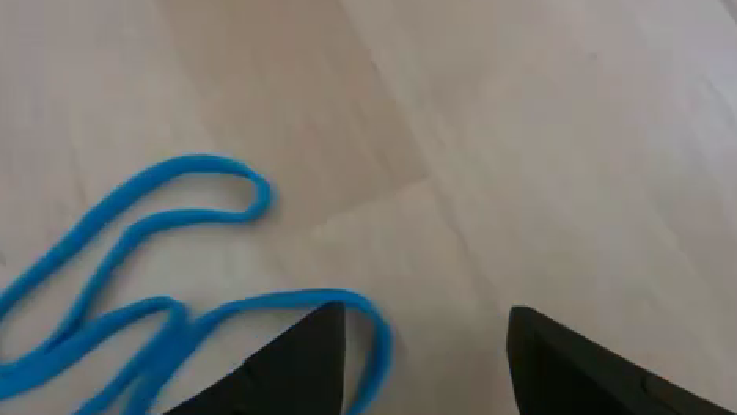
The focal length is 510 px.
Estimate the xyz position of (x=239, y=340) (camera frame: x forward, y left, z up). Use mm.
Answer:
(116, 30, -31)

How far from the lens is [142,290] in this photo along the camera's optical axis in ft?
0.393

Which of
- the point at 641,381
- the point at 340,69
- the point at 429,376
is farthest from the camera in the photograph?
the point at 340,69

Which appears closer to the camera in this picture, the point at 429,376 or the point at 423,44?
the point at 429,376

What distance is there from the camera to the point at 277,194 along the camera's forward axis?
0.417ft

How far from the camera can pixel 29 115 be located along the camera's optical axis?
136 millimetres

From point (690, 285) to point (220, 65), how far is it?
0.131 meters

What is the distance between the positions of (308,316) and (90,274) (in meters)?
0.062

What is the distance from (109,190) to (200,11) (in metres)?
0.056

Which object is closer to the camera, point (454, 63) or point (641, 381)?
point (641, 381)

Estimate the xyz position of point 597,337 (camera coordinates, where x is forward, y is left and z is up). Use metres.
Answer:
(0.114, -0.053, -0.030)

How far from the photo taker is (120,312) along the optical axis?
0.117m

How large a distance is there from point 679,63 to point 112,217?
6.02 inches

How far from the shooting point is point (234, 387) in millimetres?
67

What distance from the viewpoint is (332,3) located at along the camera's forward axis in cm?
14.5

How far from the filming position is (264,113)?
0.134m

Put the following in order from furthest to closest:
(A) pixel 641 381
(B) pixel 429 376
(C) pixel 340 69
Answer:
(C) pixel 340 69, (B) pixel 429 376, (A) pixel 641 381

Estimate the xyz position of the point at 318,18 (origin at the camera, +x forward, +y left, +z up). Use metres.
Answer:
(0.144, 0.014, 0.052)

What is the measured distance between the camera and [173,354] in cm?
11.4

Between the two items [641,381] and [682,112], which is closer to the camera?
[641,381]

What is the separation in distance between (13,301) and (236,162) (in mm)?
61

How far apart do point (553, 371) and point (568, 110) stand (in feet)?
0.250

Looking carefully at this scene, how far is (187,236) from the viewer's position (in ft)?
0.407
